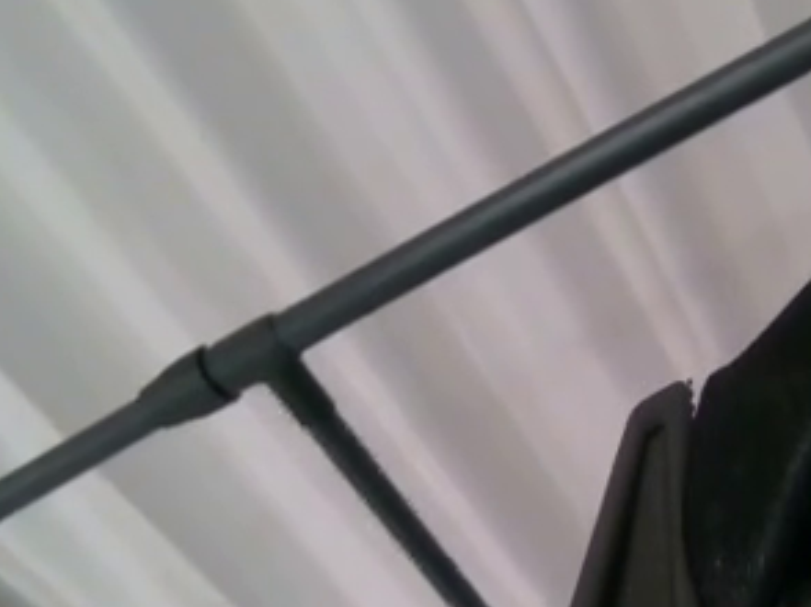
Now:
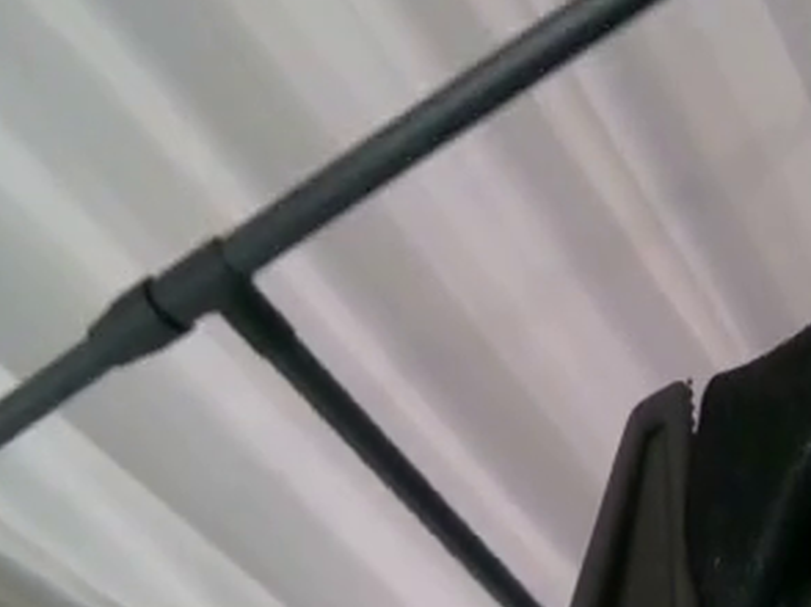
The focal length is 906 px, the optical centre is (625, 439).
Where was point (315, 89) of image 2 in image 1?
[355, 153]
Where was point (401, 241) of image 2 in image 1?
[424, 301]
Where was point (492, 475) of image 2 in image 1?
[494, 534]
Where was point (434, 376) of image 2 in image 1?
[445, 433]
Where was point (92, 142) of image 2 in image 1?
[135, 188]
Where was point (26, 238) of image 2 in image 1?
[61, 275]
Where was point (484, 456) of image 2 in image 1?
[487, 514]
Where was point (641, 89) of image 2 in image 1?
[668, 173]
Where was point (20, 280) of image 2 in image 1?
[51, 314]
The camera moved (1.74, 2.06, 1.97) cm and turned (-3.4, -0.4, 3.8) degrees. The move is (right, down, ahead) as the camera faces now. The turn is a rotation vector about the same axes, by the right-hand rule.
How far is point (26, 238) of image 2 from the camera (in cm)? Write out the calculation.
Match in image 1: (61, 275)
Lens distortion: small
With the camera's turn undone = (61, 275) rotated by (3.4, 0.4, -3.8) degrees = (52, 258)
Shift in x = 52 − 26 = 26 px
Pixels from centre = 52 − 625 = -573 px
Depth = (focal length × move right − pixels from centre × move ahead) ÷ shift = (906 × 1.74 − (-573) × 1.97) ÷ 26 = (1576.44 − (-1128.81)) ÷ 26 = 2705.25 ÷ 26 = 104.0 cm
